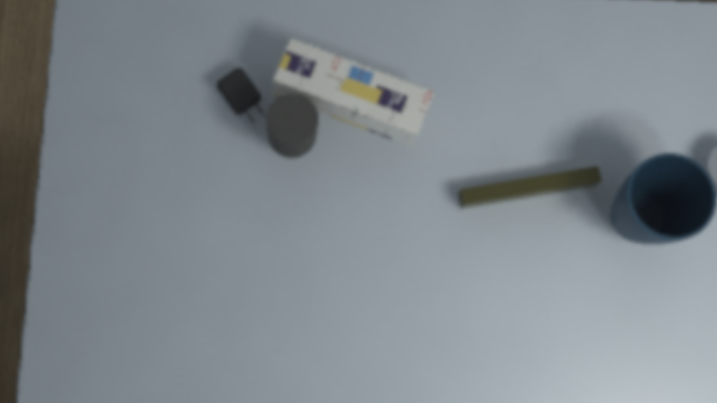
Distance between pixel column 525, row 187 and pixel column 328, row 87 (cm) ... 21
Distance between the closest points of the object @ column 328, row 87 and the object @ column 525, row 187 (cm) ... 6
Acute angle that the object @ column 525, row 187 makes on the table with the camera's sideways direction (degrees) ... 10
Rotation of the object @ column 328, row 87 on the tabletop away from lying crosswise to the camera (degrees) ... 21
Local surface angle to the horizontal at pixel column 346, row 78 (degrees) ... 0
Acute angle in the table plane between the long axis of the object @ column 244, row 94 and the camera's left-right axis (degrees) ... 54
